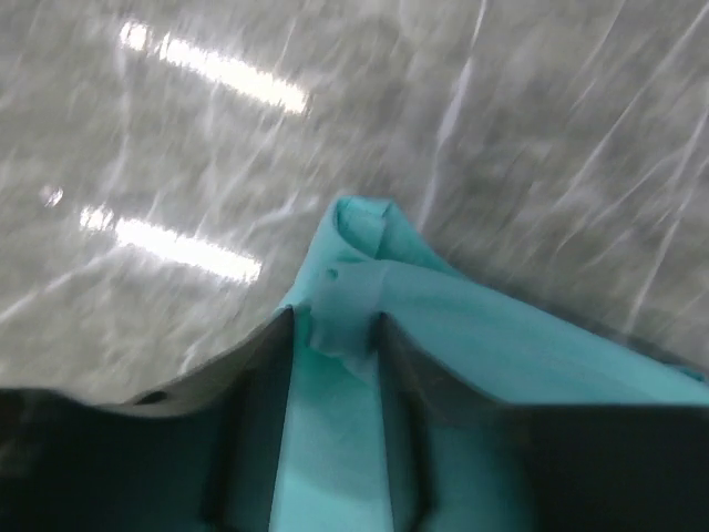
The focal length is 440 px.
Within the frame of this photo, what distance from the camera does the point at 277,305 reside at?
0.19 metres

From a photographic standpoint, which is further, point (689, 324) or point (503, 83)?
point (689, 324)

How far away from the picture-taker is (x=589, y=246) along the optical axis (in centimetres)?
18.6

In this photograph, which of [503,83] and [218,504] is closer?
[218,504]

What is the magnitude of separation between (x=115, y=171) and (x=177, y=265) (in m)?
0.04

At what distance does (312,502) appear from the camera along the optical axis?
201 mm

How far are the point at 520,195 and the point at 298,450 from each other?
144 millimetres

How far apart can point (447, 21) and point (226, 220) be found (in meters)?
0.11

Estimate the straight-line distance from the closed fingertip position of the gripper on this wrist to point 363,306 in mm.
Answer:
24

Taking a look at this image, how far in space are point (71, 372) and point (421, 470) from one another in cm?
19.9

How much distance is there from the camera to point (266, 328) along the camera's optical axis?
122 millimetres

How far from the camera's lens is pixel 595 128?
17.0 cm

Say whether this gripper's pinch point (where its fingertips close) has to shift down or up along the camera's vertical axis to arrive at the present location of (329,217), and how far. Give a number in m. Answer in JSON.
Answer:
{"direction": "up", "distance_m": 0.038}

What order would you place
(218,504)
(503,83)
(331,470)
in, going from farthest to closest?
(331,470) > (503,83) > (218,504)

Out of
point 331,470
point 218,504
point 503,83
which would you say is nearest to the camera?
point 218,504

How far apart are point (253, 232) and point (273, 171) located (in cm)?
2.7

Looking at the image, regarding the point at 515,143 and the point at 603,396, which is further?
the point at 603,396

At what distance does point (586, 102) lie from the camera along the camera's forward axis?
0.549ft

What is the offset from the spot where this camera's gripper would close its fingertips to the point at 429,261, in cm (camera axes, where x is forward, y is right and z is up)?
(3.3, 3.8, 2.1)

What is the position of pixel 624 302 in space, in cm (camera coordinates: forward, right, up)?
(19.5, 12.3, -1.5)

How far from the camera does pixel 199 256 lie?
0.603ft

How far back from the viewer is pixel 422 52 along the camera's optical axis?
16.0 cm

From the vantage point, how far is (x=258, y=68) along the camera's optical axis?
0.527 feet

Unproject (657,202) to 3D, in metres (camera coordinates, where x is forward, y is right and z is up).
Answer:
(0.181, 0.128, 0.028)

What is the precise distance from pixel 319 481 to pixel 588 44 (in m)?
0.21

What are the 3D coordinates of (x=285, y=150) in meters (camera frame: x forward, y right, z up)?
(0.170, -0.027, 0.047)

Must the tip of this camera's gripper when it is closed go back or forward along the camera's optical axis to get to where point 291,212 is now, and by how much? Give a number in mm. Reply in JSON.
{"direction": "forward", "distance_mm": 29}
